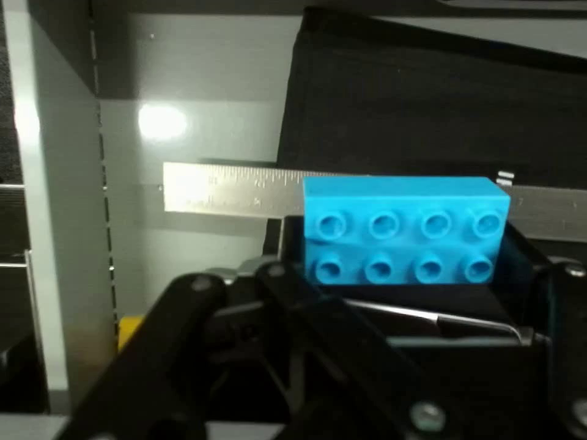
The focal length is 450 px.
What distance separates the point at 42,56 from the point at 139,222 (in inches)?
4.22

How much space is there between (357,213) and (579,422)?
3.40 inches

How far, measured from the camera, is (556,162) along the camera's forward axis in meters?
0.24

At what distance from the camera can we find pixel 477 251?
0.480ft

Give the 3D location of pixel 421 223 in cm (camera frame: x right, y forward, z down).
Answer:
(4.1, 14.1, 0.1)

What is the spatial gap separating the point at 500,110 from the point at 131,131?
20.7 centimetres

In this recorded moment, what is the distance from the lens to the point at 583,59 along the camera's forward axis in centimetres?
23.1

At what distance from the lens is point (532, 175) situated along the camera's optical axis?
0.24m

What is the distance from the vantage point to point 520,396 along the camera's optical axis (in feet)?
0.26

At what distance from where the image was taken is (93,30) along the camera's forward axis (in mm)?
246

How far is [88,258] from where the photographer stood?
0.25 m

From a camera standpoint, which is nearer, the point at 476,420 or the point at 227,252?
the point at 476,420

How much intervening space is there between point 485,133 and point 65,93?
0.703ft

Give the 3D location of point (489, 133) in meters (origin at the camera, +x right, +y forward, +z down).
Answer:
(0.107, 0.240, -0.047)

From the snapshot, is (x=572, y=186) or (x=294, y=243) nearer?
(x=294, y=243)

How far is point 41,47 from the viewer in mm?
200

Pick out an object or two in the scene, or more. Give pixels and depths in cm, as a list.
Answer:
- open drawer [66, 244]: 22.3 cm

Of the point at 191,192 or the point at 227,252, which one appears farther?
the point at 227,252
